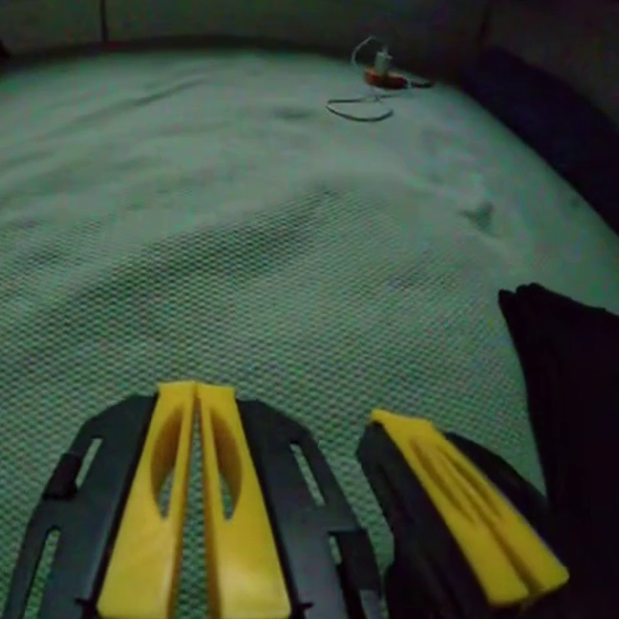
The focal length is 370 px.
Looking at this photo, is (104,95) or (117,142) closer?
(117,142)

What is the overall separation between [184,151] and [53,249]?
0.906 feet

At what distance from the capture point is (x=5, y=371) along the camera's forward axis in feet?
0.803

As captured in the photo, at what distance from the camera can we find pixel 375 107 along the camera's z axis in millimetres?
879

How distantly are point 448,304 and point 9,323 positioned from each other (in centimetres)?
47.0

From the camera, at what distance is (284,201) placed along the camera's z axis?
479 millimetres

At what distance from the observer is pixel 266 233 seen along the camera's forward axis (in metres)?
0.429

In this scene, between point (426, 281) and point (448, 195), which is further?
point (448, 195)

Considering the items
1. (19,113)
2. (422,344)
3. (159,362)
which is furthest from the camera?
(19,113)

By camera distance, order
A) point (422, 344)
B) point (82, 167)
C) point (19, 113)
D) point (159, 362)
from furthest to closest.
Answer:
point (19, 113)
point (82, 167)
point (422, 344)
point (159, 362)

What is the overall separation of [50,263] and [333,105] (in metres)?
0.725

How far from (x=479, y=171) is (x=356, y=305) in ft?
1.868

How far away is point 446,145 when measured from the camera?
2.672ft

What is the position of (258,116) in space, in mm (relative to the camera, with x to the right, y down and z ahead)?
(-78, -386, 700)

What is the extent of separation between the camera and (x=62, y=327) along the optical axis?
0.944 ft

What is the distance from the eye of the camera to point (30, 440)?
215mm

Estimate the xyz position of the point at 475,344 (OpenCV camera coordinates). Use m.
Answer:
(0.183, 0.030, 0.398)

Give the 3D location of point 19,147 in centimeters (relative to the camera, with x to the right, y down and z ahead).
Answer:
(-46.6, -32.3, 49.0)

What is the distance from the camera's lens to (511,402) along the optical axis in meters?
0.363

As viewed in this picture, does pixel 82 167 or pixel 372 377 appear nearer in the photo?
pixel 372 377

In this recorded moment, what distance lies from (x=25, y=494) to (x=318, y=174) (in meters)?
0.542

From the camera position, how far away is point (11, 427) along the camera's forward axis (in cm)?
21.6

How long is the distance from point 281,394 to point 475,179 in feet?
2.119
